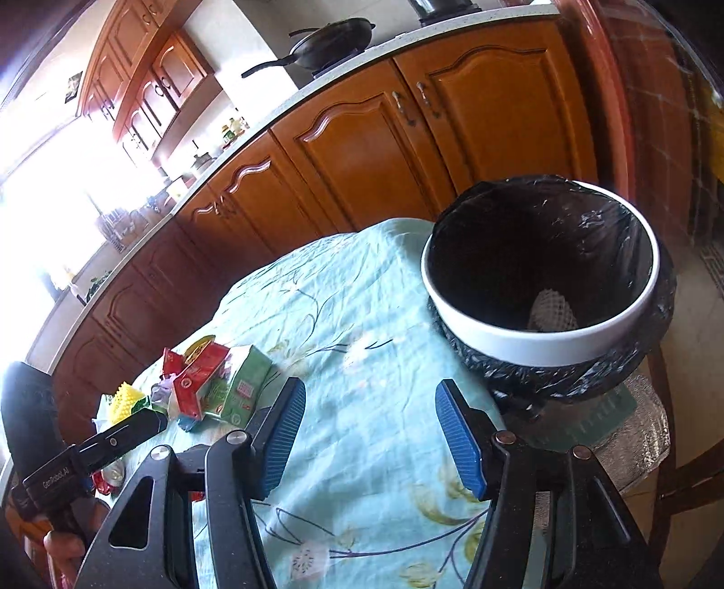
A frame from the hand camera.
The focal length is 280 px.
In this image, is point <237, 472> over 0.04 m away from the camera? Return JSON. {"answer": true}
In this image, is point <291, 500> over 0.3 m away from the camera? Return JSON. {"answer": false}
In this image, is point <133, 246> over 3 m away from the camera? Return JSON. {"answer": false}
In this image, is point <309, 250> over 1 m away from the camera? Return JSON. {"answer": false}
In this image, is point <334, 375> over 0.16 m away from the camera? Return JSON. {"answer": true}
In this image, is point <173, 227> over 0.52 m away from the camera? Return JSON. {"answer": true}
